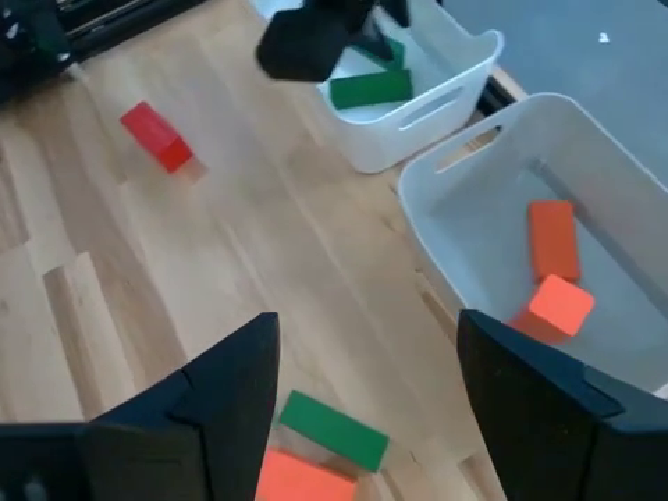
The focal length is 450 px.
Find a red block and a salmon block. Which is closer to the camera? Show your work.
Red block: pixel (153, 132), depth ≈ 40.0 cm
Salmon block: pixel (550, 213), depth ≈ 34.0 cm
Comparison: 34.0 < 40.0
Answer: salmon block
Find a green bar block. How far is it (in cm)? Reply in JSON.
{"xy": [388, 64], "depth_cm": 42.8}
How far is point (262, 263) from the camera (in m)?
0.37
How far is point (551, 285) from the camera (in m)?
0.27
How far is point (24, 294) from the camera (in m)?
0.39
